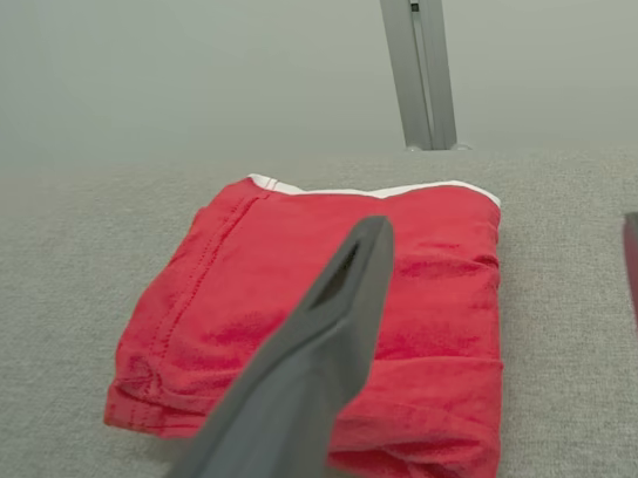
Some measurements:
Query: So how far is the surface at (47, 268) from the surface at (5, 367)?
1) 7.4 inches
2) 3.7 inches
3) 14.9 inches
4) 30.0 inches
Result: 2)
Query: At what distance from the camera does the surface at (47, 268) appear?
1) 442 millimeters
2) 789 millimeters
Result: 1)
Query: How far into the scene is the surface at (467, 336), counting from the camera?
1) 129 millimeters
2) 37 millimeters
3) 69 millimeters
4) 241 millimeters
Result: 4)
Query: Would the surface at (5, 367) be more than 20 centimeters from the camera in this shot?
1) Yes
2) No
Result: 1)
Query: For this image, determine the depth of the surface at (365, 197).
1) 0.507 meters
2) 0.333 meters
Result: 2)
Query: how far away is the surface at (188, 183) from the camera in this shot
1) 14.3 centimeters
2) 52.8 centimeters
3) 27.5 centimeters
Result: 2)
